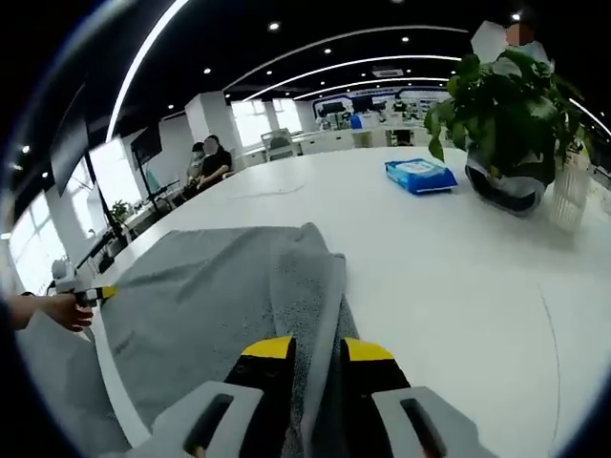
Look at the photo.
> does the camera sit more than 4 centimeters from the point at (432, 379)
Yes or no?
yes
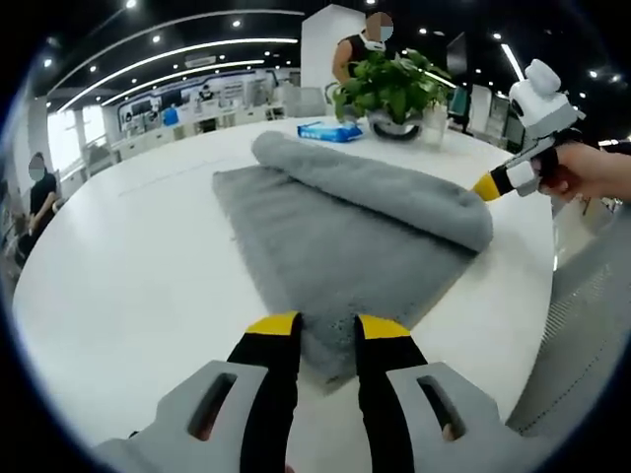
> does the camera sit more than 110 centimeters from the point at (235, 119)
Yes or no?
yes
